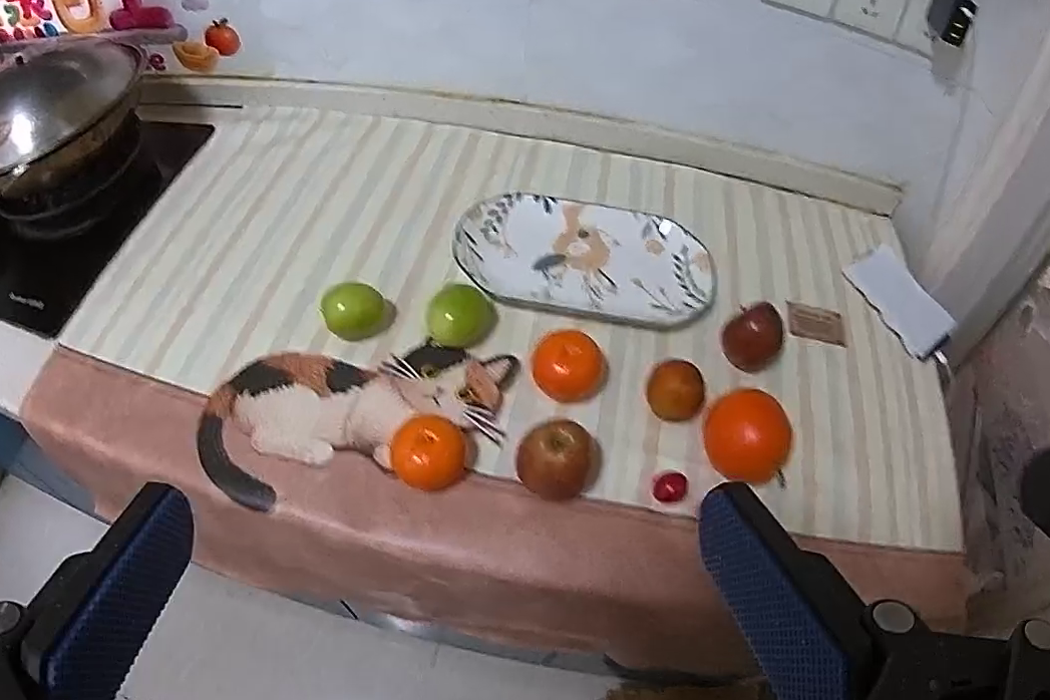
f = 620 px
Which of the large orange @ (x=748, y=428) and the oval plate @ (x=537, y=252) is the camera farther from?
The oval plate
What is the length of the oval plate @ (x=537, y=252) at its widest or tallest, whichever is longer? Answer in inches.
Approximately 11.2in
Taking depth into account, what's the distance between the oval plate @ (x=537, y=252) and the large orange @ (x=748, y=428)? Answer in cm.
Approximately 29.9cm
